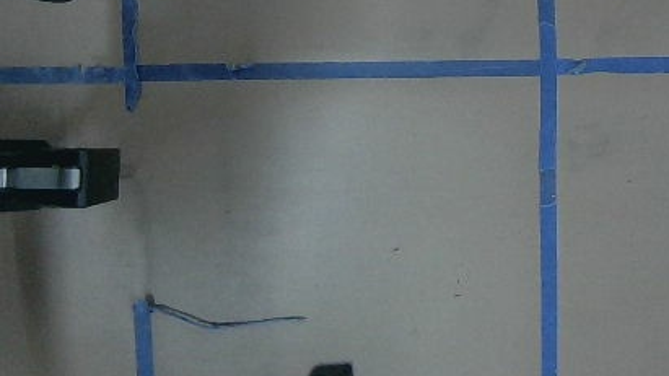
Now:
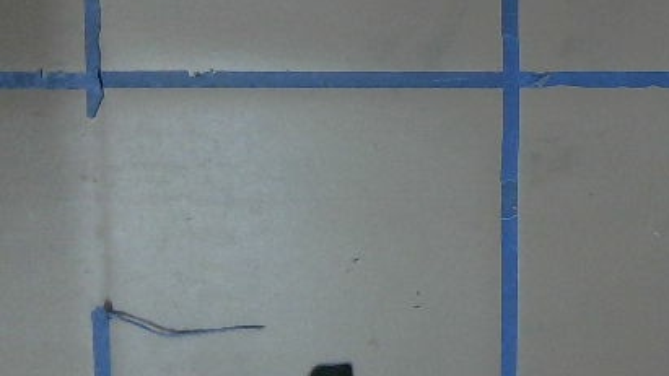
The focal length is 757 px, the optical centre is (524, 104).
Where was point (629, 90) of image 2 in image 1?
[666, 76]
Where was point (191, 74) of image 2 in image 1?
[228, 66]
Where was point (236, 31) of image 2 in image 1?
[273, 23]
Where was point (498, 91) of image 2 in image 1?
[536, 79]
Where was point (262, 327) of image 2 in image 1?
[303, 319]
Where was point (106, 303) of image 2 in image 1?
[148, 296]
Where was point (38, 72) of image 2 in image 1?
[76, 67]
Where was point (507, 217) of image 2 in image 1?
[545, 205]
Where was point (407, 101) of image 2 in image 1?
[445, 91]
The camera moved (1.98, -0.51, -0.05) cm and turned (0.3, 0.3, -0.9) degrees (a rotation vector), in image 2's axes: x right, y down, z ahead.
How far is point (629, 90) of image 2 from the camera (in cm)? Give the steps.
Same point in image 1: (666, 76)
Lens distortion: small
With the camera's turn undone = (666, 76) rotated by (-0.3, -0.3, 0.9) degrees = (662, 82)
Shift in x = 662 - 629 = 33 px
Pixels from centre = 662 - 524 = 138 px
Depth = (focal length * move right - pixels from centre * move ahead) / shift = (757 * 1.98 - 138 * (-0.05)) / 33 = (1498.86 - (-6.9)) / 33 = 1505.76 / 33 = 45.6 cm
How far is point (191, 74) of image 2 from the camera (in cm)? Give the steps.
Same point in image 1: (228, 66)
Lens distortion: small
With the camera's turn undone = (228, 66) rotated by (-0.3, -0.3, 0.9) degrees = (224, 65)
Shift in x = 224 - 191 = 33 px
Pixels from centre = 224 - 524 = -300 px
Depth = (focal length * move right - pixels from centre * move ahead) / shift = (757 * 1.98 - (-300) * (-0.05)) / 33 = (1498.86 - 15) / 33 = 1483.86 / 33 = 45.0 cm
